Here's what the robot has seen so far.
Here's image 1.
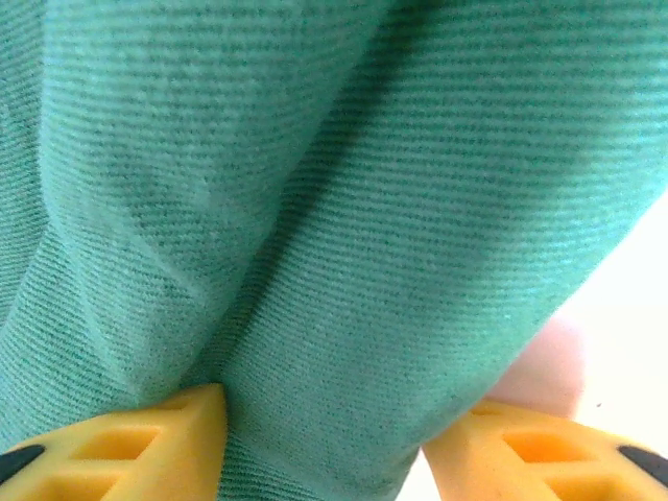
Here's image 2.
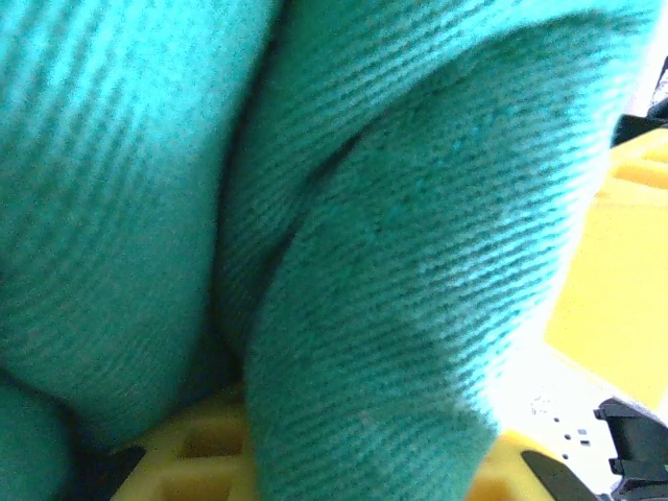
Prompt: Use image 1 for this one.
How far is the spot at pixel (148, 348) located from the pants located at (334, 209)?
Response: 1.5 inches

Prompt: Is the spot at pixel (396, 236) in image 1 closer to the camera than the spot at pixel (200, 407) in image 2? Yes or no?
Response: Yes

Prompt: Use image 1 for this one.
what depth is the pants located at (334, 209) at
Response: 2.4 inches

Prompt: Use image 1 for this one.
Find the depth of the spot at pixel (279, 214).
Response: 2.6 inches

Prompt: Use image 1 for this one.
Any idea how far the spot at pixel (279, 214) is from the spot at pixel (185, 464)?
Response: 1.7 inches

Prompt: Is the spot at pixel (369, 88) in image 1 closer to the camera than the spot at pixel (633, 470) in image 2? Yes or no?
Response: Yes

